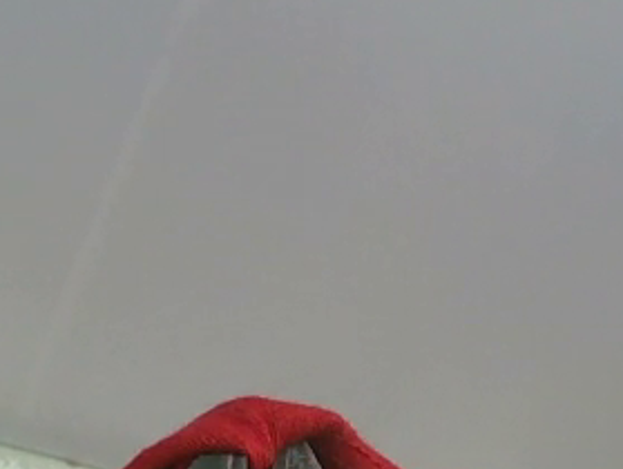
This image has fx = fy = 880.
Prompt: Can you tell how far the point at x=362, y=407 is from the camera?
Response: Somewhere near 81.6 cm.

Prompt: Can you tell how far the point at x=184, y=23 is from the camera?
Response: Somewhere near 59.8 cm.

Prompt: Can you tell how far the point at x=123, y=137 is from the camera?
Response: Somewhere near 64.1 cm.

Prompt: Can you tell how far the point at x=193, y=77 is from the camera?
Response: Somewhere near 61.9 cm.

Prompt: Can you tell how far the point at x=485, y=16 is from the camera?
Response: Somewhere near 61.4 cm.

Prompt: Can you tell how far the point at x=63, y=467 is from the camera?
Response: Somewhere near 80.1 cm.

